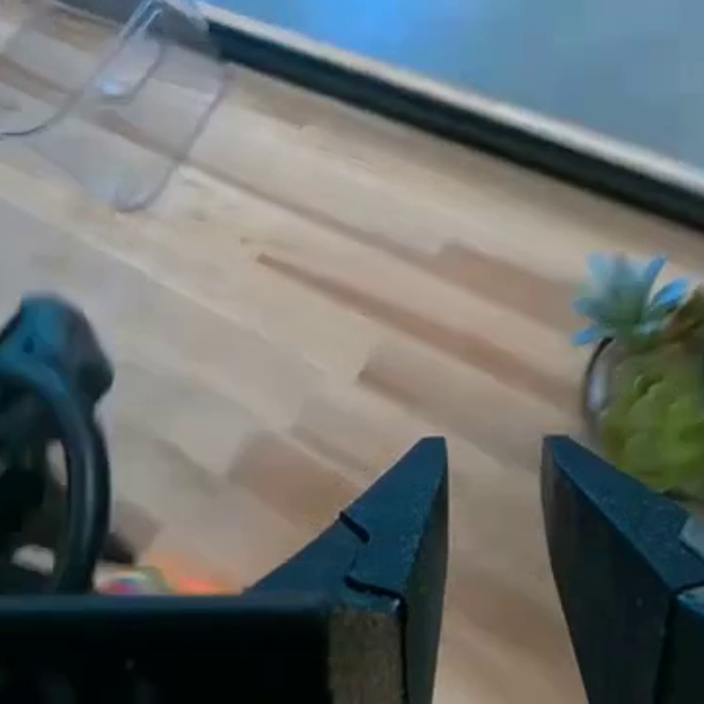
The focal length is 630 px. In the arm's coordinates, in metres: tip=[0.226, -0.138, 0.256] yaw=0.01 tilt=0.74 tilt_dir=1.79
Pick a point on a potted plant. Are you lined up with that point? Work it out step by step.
Potted plant: at (703, 399)
Spot straight below the gripper: (550, 552)
Error right in the image ≈ 0.076 m
Error up in the image ≈ 0.061 m
Image right, in the arm's axes = (cos(yaw), sin(yaw)) = (cos(0.01), sin(0.01)) = (1.000, 0.010)
Image up, in the arm's axes = (-sin(yaw), cos(yaw)) = (-0.010, 1.000)
Move = error right * image right + error up * image up = 0.076 * (1.000, 0.010) + 0.061 * (-0.010, 1.000) = (0.075, 0.062) m
New position = tip + move = (0.226, -0.138) + (0.075, 0.062) = (0.301, -0.076) m
Length of the move = sqrt(0.075^2 + 0.062^2) = 0.097 m
Lined up (within 0.02 m)? 0.097 >= 0.02, so no
